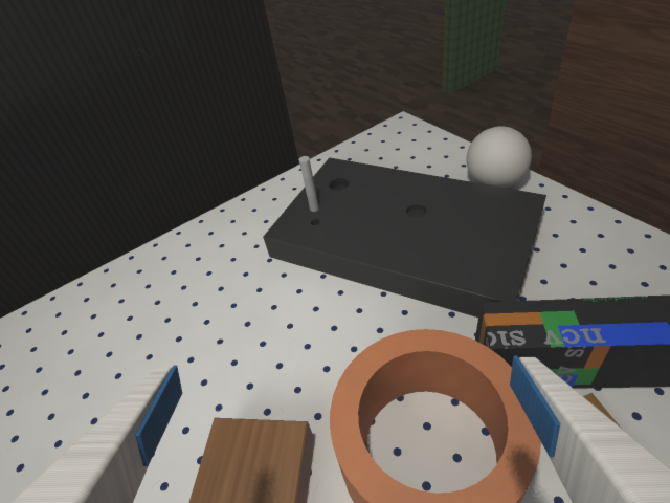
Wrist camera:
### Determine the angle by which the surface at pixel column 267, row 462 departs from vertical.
90°

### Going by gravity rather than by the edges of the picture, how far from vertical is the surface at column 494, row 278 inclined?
90°

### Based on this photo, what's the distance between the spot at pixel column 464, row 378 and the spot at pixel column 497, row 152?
8.4 inches

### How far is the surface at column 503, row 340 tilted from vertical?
90°

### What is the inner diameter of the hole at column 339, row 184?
0.7 inches

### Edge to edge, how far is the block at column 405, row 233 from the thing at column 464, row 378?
2.0 inches

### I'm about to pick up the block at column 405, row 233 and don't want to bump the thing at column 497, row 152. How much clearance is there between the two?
0.4 inches

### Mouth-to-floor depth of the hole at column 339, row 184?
0.3 inches

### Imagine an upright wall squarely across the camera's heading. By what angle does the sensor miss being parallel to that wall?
44°

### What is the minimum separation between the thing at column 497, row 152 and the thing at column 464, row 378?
7.4 inches

